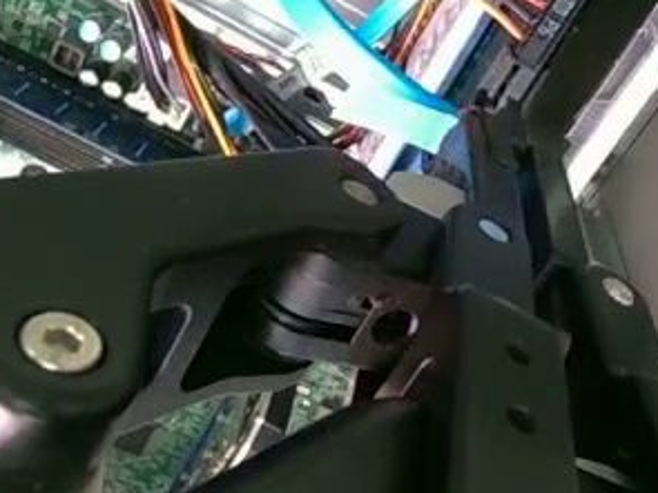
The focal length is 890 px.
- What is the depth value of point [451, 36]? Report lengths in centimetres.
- Approx. 19.2 cm.
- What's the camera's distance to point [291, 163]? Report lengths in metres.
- Approx. 0.111 m.
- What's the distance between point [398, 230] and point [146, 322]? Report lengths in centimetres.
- Approx. 4.3 cm.
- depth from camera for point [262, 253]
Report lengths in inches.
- Approx. 3.9 in.
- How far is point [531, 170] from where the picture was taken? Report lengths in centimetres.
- Approx. 14.6 cm.
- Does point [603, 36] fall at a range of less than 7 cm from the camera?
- No.
